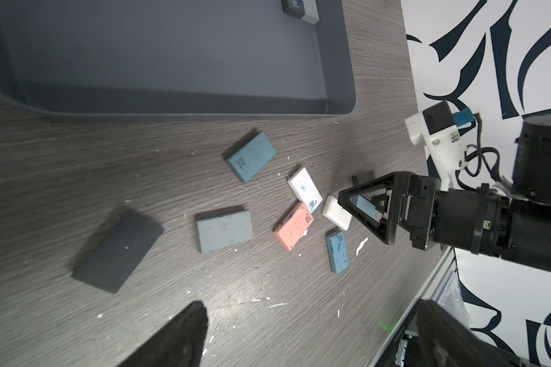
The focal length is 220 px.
Determine if the end effector, advanced 6 cm along its pointing direction, would still be short of the blue eraser at pixel (x=250, y=160).
=> yes
How much reach is still needed along the approach axis to get level with the pink eraser at pixel (x=294, y=225), in cm?
=> 13
The blue eraser at pixel (x=250, y=160) - up or down from the gripper axis in the wrist image?
=> up
Fingertips: closer than 40 cm to the white eraser at pixel (x=304, y=189)?
=> yes
